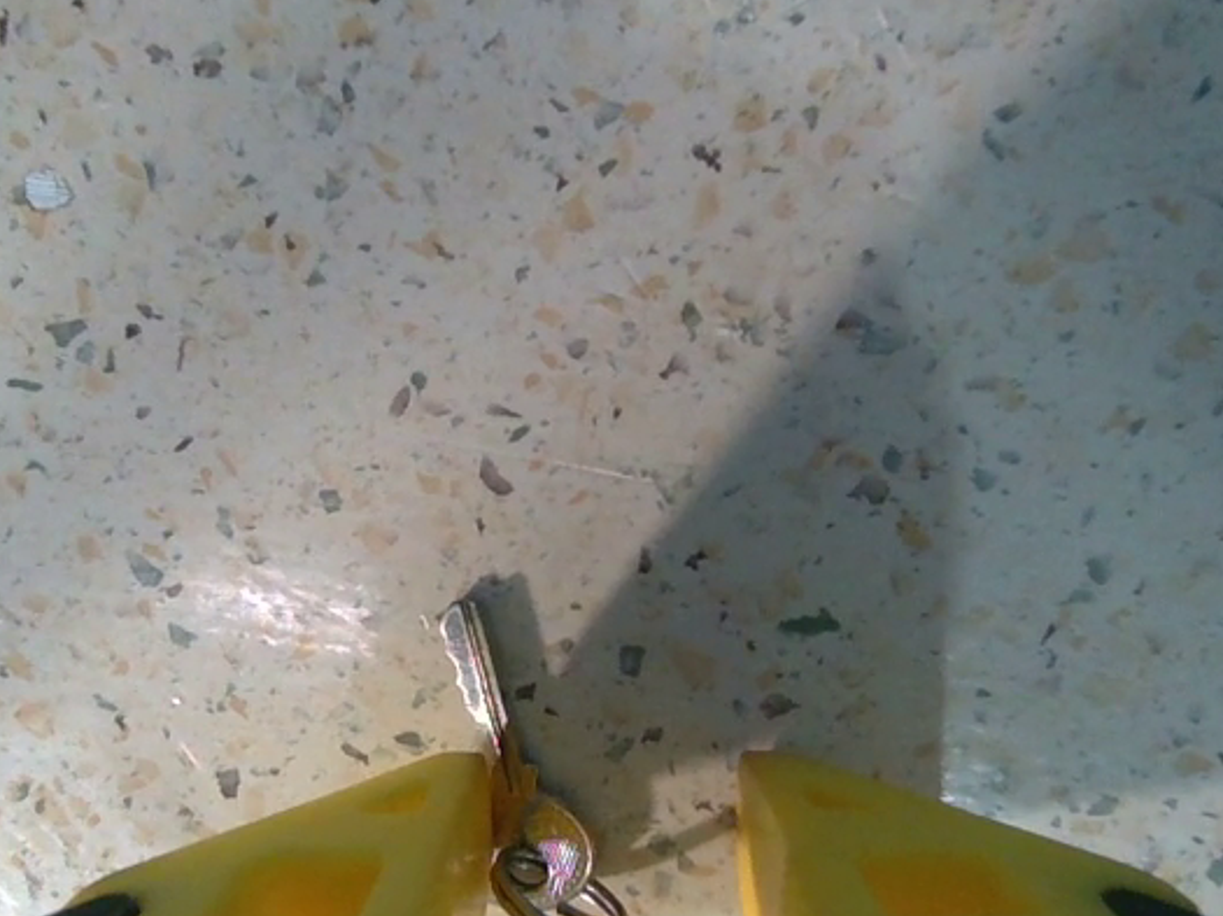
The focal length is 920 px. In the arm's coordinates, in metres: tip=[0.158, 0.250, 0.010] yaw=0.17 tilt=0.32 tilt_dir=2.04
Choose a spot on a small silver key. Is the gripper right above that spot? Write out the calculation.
Small silver key: at (471, 681)
Going straight down, the gripper lands at: (612, 790)
Gap right in the image: about -0.015 m
Gap up in the image: about 0.012 m
Image right, in the arm's axes = (cos(yaw), sin(yaw)) = (cos(0.17), sin(0.17)) = (0.986, 0.169)
Image up, in the arm's axes = (-sin(yaw), cos(yaw)) = (-0.169, 0.986)
Move = gap right * image right + gap up * image up = -0.015 * (0.986, 0.169) + 0.012 * (-0.169, 0.986) = (-0.017, 0.009) m
Goal = tip + move = (0.158, 0.250) + (-0.017, 0.009) = (0.141, 0.259) m
Length of the move = sqrt((-0.017)^2 + 0.009^2) = 0.019 m
Lined up (within 0.02 m)? 0.019 < 0.02, so yes
